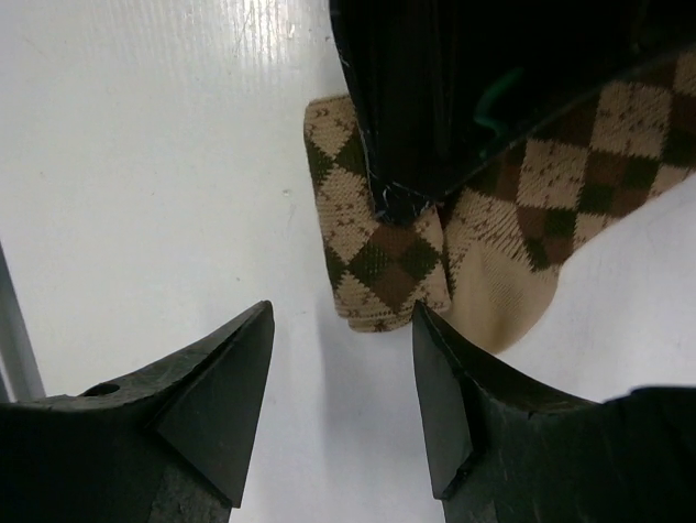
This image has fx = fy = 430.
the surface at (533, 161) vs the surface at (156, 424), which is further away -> The surface at (533, 161).
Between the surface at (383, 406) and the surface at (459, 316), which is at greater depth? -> The surface at (383, 406).
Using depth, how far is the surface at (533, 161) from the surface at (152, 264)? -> 165 mm.
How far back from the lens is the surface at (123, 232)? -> 193 mm.
